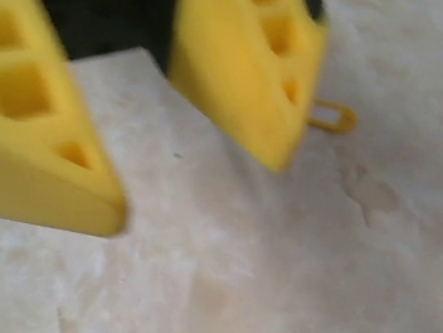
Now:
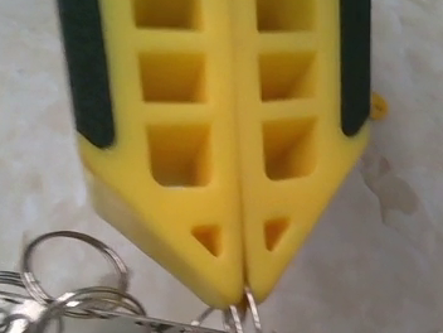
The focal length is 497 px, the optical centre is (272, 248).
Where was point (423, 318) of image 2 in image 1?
[418, 308]
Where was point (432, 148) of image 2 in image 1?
[405, 144]
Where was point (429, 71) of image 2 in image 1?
[392, 70]
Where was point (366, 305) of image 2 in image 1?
[363, 307]
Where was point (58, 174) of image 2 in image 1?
[77, 252]
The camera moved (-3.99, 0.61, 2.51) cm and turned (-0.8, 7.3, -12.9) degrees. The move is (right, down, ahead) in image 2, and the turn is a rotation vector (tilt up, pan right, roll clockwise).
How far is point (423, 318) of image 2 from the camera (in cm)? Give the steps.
In image 1: (418, 308)
Lens distortion: small
Without the rotation = (418, 308) rotated by (0.8, -7.3, 12.9) degrees = (336, 323)
Parallax in x = 336 - 423 = -87 px
Pixels from centre = 336 - 272 = 64 px
Depth = (focal length × move right - pixels from centre × move ahead) / parallax = (497 × (-3.99) - 64 × 2.51) / (-87) = (-1983.03 - 160.64) / (-87) = -2143.67 / (-87) = 24.6 cm
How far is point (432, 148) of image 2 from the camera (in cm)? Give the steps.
In image 1: (405, 144)
Lens distortion: small
Without the rotation = (405, 144) rotated by (0.8, -7.3, 12.9) degrees = (360, 164)
Parallax in x = 360 - 432 = -72 px
Pixels from centre = 360 - 272 = 88 px
Depth = (focal length × move right - pixels from centre × move ahead) / parallax = (497 × (-3.99) - 88 × 2.51) / (-72) = (-1983.03 - 220.88) / (-72) = -2203.91 / (-72) = 30.6 cm
